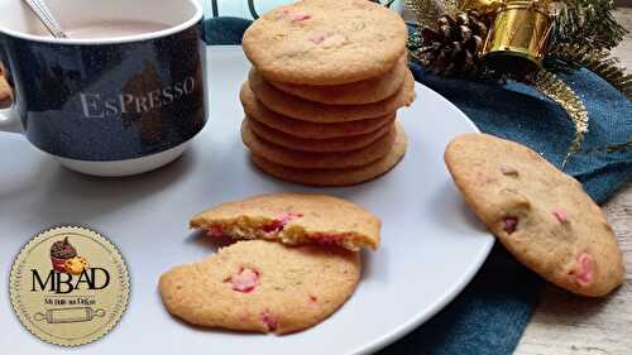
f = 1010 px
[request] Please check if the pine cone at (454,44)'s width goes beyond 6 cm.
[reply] No
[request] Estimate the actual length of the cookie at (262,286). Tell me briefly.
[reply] close to 7.0 cm
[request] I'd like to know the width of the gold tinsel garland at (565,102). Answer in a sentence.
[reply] I'd estimate 1.0 cm.
